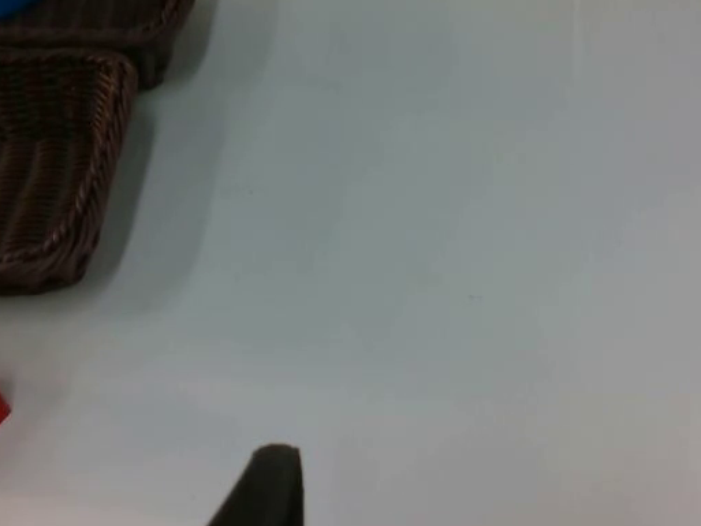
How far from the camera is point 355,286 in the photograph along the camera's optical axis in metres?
0.500

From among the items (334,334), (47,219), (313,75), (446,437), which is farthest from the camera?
(313,75)

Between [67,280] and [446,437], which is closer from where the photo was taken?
[446,437]

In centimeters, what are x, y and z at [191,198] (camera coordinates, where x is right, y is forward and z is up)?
(-10.6, 55.5, 4.3)

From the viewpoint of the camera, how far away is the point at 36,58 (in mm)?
553

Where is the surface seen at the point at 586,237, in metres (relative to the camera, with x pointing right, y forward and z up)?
(0.146, 0.519, 0.016)

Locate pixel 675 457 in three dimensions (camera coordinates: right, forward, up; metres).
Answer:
(0.162, 0.420, -0.097)

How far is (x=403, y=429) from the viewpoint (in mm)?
436

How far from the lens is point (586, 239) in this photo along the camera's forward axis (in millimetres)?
517

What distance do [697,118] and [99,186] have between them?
404mm

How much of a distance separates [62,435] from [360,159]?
0.264 meters

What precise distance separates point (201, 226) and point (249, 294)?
0.222ft

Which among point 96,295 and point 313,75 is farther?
point 313,75

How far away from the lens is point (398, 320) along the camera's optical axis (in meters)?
0.482

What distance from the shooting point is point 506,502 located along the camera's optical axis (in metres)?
0.407

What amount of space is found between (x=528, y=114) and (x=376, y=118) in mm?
108

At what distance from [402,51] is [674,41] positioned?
20.6 centimetres

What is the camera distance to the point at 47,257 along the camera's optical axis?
17.53 inches

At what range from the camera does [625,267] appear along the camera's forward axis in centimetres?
50.2

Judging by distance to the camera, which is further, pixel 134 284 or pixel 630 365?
pixel 134 284

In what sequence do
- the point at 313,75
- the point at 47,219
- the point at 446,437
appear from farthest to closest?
the point at 313,75
the point at 47,219
the point at 446,437

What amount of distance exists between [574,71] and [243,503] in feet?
1.923

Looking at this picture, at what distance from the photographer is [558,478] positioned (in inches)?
16.31
